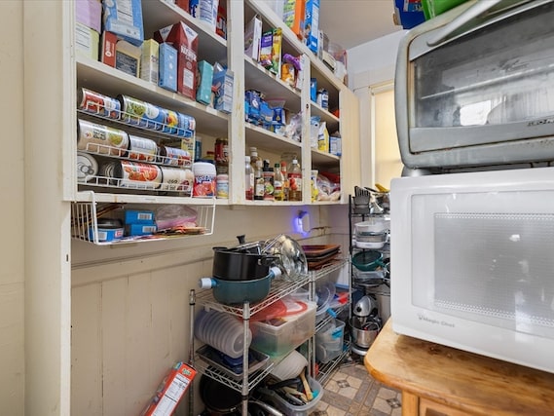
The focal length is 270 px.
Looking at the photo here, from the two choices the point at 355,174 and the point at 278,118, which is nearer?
the point at 278,118

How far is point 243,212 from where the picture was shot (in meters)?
1.52

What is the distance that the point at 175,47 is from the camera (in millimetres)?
888

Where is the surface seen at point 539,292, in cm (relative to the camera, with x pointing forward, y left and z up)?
(47, -48, -15)

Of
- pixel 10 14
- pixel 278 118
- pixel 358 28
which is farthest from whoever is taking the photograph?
pixel 358 28

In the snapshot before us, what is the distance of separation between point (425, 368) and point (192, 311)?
93 centimetres

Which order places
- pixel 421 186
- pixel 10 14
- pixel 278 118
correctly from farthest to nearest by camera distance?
1. pixel 278 118
2. pixel 10 14
3. pixel 421 186

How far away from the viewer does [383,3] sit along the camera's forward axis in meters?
1.81

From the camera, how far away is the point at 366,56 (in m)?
2.28

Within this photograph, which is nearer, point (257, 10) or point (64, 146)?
point (64, 146)

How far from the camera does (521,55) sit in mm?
535

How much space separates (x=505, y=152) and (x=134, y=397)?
1385 millimetres

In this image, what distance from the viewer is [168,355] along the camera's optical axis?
1.15m

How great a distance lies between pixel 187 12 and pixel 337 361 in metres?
1.99

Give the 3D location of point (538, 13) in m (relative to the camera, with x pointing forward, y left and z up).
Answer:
(0.51, -0.51, 0.38)

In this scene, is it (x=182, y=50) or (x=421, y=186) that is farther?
(x=182, y=50)

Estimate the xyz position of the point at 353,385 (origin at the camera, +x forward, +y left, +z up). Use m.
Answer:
(1.58, -0.46, -1.05)

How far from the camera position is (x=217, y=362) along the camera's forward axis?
3.72 ft

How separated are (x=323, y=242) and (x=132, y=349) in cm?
162

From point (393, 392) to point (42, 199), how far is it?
184 cm

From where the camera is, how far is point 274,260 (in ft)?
4.16

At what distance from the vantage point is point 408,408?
51 cm

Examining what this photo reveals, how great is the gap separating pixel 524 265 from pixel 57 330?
3.32ft
